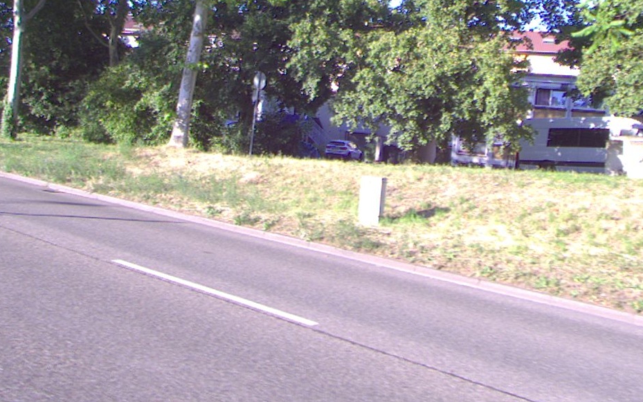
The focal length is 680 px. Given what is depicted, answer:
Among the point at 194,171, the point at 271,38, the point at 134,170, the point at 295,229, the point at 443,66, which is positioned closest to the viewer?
the point at 295,229

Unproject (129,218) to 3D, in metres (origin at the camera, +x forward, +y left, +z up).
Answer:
(12.00, 3.34, -0.29)

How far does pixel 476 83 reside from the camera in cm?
2028

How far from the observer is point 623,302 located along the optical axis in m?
8.16

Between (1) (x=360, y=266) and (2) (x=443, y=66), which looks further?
(2) (x=443, y=66)

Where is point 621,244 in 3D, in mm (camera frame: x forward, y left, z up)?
(10862, -4816, -670)

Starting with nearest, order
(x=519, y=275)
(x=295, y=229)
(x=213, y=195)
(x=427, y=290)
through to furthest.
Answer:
(x=427, y=290)
(x=519, y=275)
(x=295, y=229)
(x=213, y=195)

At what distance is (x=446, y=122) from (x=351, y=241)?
11466 mm

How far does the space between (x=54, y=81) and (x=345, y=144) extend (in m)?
21.1

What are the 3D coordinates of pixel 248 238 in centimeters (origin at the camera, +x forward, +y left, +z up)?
(1149, 122, -59)

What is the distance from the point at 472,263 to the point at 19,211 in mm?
7337

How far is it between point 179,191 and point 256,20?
12889 millimetres

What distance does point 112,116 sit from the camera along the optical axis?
3190 cm

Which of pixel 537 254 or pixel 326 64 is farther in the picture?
pixel 326 64

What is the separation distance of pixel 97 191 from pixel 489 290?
9253 millimetres

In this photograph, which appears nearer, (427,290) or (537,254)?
(427,290)

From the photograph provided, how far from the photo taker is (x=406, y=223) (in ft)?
40.1

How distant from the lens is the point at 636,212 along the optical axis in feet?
39.2

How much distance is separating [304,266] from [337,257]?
52.9 inches

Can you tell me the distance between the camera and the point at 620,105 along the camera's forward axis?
22493 mm

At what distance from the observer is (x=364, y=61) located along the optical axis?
68.6ft

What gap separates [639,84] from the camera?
78.6 feet

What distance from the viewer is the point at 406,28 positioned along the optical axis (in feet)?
72.1
